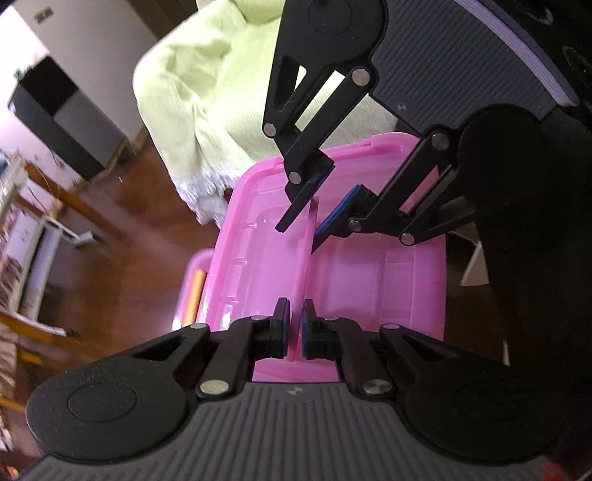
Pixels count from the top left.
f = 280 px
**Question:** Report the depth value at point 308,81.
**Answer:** 95 mm

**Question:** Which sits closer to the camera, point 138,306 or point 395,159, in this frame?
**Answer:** Point 395,159

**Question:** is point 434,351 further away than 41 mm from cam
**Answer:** Yes

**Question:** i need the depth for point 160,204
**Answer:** 1112 mm

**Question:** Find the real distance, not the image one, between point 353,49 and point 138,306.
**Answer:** 1055 mm

